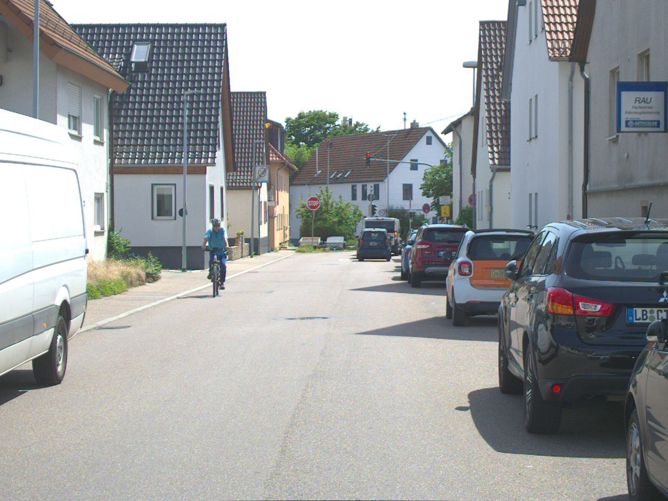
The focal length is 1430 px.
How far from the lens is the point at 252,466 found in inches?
363

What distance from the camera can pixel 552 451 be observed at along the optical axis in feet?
32.6

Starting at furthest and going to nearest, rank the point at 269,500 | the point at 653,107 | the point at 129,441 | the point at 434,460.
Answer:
the point at 653,107 → the point at 129,441 → the point at 434,460 → the point at 269,500

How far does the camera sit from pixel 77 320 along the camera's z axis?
48.5 feet

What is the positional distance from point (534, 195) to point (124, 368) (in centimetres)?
2944

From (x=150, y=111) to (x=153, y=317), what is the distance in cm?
3050

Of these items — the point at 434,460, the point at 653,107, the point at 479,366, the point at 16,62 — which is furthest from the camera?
the point at 16,62

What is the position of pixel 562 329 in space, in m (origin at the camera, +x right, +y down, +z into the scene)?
(1.60, 0.55, 10.03)

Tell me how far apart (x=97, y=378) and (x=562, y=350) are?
6387mm

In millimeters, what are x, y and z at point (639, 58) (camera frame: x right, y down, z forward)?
(5597, -3498, 26208)

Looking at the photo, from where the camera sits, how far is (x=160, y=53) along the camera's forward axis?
5645 centimetres

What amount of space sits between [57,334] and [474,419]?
14.2ft

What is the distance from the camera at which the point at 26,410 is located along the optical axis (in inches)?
488

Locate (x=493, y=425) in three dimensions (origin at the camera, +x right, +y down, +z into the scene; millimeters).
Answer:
(1213, 1323, 10879)

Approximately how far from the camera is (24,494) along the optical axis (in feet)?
27.8

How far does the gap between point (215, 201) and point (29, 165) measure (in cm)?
4083

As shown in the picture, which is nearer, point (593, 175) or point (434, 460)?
point (434, 460)

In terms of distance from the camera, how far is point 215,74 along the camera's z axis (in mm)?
55799

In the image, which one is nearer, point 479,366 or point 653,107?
point 479,366

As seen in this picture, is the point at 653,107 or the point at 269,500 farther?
the point at 653,107

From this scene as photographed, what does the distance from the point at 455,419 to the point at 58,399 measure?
12.7 ft

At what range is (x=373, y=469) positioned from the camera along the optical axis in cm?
922

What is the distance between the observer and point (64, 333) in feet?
45.6
